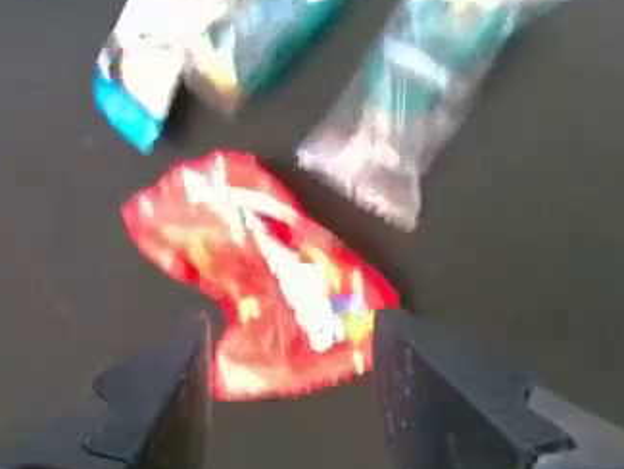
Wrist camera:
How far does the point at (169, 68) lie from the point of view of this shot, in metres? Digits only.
0.187
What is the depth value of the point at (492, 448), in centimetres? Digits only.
6.9
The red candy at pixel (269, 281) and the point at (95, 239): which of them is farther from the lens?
point at (95, 239)
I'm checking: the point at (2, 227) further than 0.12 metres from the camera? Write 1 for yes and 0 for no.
1
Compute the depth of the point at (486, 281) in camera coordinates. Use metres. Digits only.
0.170
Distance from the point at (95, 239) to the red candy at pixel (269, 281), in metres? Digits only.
0.081
